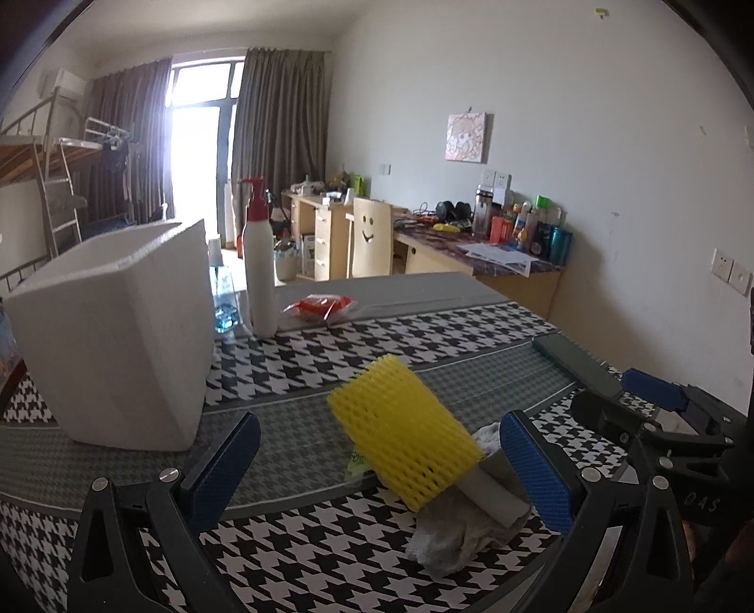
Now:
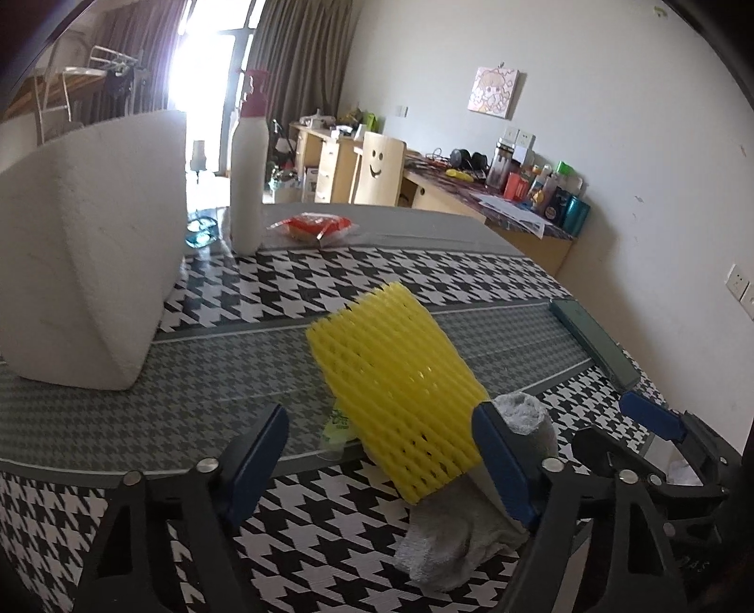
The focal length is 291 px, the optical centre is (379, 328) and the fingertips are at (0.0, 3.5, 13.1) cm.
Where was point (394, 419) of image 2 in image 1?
[395, 452]
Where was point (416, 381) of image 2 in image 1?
[408, 424]
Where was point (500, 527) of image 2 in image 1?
[489, 525]
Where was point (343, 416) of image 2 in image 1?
[360, 455]
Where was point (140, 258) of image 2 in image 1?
[187, 349]
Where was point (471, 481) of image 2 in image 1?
[461, 491]
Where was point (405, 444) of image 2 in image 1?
[406, 469]
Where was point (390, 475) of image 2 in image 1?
[398, 492]
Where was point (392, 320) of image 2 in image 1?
[388, 383]
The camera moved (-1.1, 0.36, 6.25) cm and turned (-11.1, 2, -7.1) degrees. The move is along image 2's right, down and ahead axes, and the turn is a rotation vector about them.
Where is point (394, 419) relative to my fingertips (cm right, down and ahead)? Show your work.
In image 1: (395, 452)
Lens distortion: too large to triangulate
Estimated depth ~ 13.4 cm
Right of the camera = (x - centre x) * depth / focal length = (394 - 379) * 13.4 / 291 = 0.7 cm
Down from the camera = (y - centre y) * depth / focal length = (419 - 328) * 13.4 / 291 = 4.2 cm
From the fingertips = (right, down, depth) - fingertips = (0.7, 4.2, 13.4) - (0.0, 3.5, 13.1) = (0.7, 0.7, 0.3) cm
Between the fingers? yes
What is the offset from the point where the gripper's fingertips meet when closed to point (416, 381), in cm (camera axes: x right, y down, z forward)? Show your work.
In image 1: (408, 424)
Lens distortion: small
With the camera's turn undone = (408, 424) rotated by (11.1, -2, 7.1) degrees = (389, 367)
Shift in x = 389 - 416 = -27 px
Pixels from centre = 389 - 379 = 10 px
Depth = (focal length * move right - pixels from centre * move ahead) / shift = (291 * (-1.1) - 10 * 6.25) / (-27) = (-320.1 - 62.5) / (-27) = -382.6 / (-27) = 14.2 cm
Right of the camera = (x - centre x) * depth / focal length = (416 - 379) * 14.2 / 291 = 1.8 cm
Down from the camera = (y - centre y) * depth / focal length = (381 - 328) * 14.2 / 291 = 2.6 cm
From the fingertips = (right, down, depth) - fingertips = (1.8, 2.6, 14.2) - (0.0, 3.5, 13.1) = (1.8, -0.9, 1.1) cm
Between the fingers? maybe
